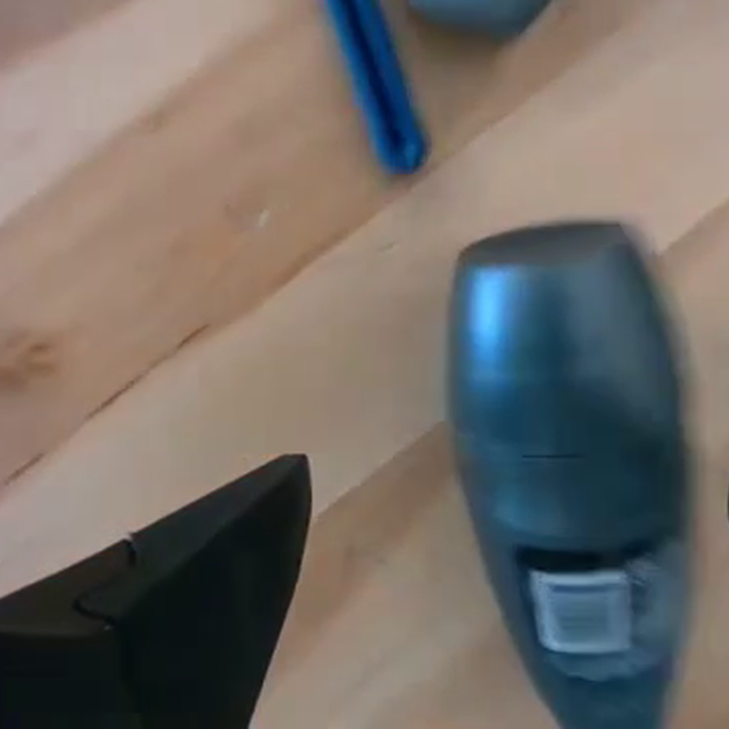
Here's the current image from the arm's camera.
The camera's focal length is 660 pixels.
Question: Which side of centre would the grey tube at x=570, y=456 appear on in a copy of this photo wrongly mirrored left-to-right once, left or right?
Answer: left

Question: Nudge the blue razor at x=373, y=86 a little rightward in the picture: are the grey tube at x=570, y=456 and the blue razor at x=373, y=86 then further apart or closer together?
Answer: closer together

